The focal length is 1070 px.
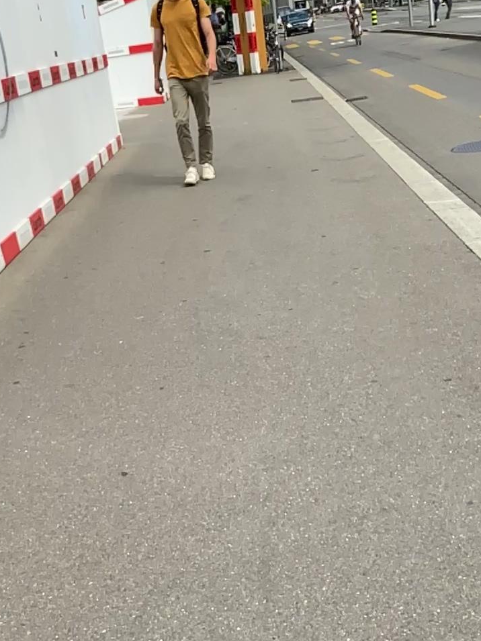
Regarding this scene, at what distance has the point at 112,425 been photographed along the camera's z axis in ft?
13.0

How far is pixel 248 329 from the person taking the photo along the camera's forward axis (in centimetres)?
492

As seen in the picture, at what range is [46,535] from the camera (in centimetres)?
311

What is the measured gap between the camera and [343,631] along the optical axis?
2.47 metres

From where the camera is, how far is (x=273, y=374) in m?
4.30

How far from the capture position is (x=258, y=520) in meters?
3.07

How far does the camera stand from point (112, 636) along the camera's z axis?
8.36 ft

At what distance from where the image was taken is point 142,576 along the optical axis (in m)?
2.82

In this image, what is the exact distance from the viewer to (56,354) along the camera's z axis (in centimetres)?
486
